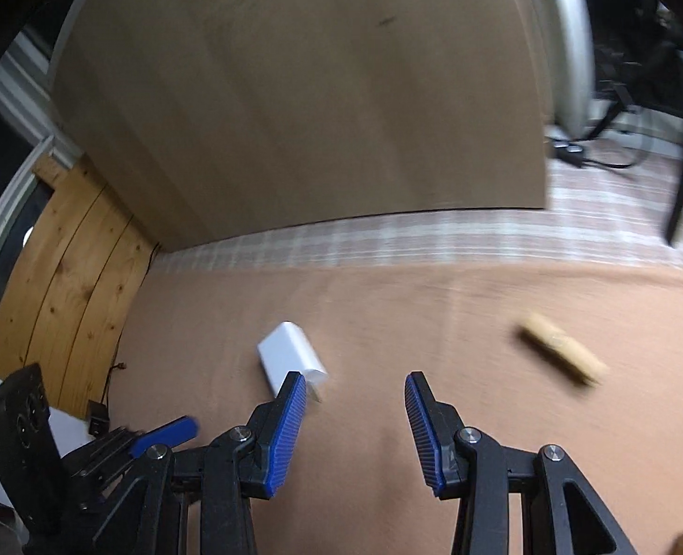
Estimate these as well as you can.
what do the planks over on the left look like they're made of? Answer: they look like they're made of wood.
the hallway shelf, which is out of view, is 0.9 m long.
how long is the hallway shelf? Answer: the hallway shelf is 0.9 m long.
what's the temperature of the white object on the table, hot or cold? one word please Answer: unknown
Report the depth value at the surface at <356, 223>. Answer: 235 millimeters
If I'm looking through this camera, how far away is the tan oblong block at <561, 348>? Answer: 113 millimeters
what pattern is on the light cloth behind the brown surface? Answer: a pale plaid check
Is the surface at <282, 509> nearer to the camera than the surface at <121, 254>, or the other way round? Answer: the surface at <282, 509>
